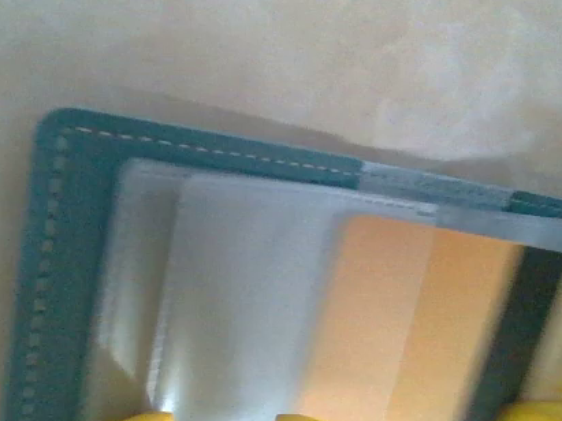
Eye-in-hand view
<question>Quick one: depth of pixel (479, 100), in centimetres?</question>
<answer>12.2</answer>
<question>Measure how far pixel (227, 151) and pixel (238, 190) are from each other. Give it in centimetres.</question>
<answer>0.7</answer>
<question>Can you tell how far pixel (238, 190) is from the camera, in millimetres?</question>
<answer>89</answer>
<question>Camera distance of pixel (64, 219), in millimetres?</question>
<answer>78</answer>
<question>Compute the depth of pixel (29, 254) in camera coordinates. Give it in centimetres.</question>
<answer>7.7</answer>
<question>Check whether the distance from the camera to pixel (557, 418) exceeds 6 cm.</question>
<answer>Yes</answer>
